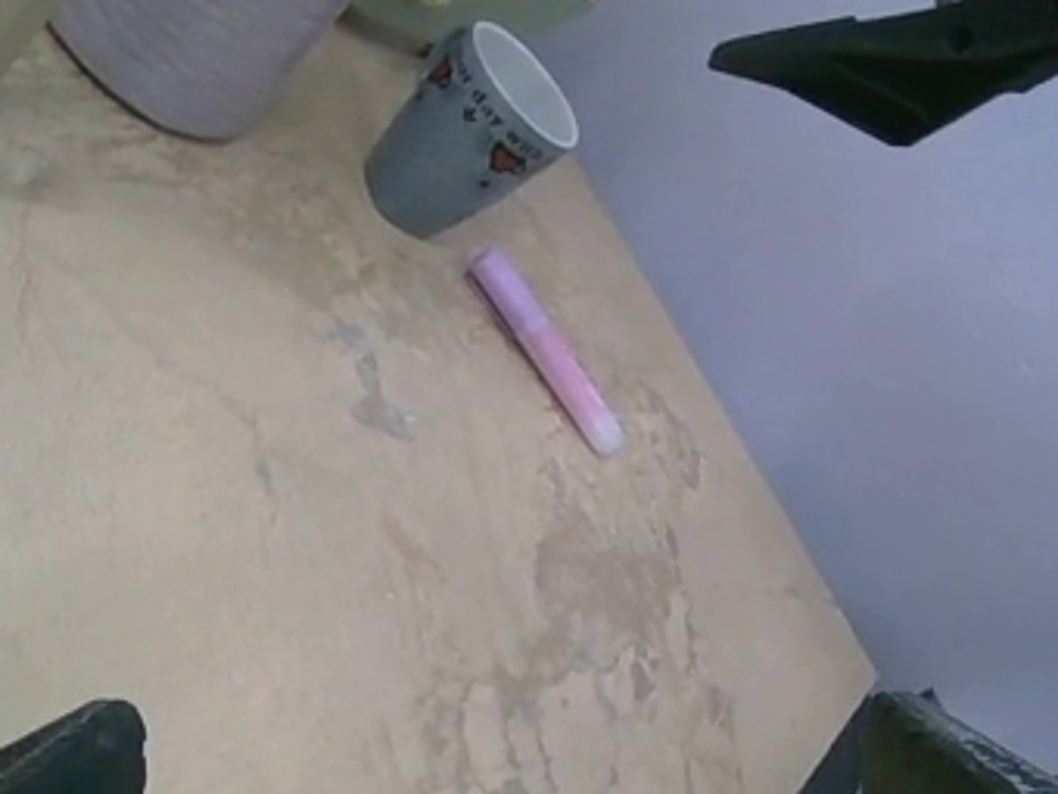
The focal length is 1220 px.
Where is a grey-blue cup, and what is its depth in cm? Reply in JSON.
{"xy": [483, 119], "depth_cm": 52.7}
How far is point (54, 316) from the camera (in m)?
0.381
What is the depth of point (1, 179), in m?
0.392
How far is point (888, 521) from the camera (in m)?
0.805
